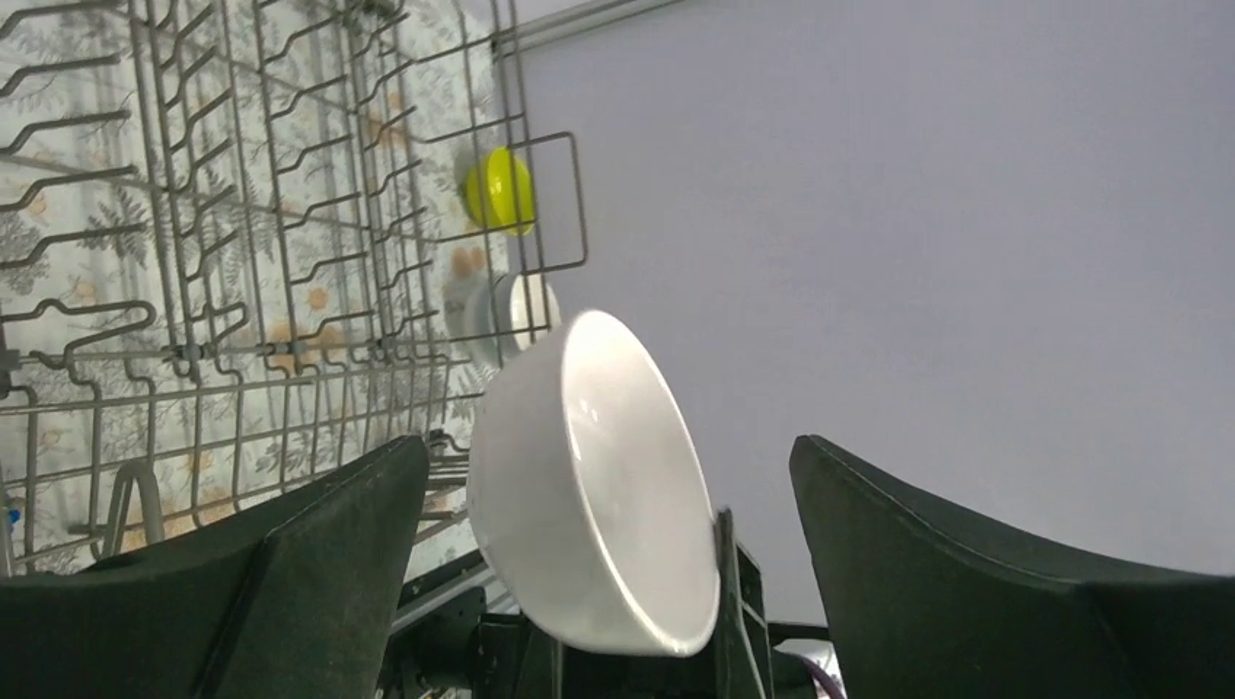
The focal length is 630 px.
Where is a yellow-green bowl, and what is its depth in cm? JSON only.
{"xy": [495, 211], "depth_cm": 82.5}
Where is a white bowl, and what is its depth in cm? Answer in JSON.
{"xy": [555, 462], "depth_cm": 15.9}
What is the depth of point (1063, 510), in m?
0.721
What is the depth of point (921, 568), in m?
0.085
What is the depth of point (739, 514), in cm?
85.0
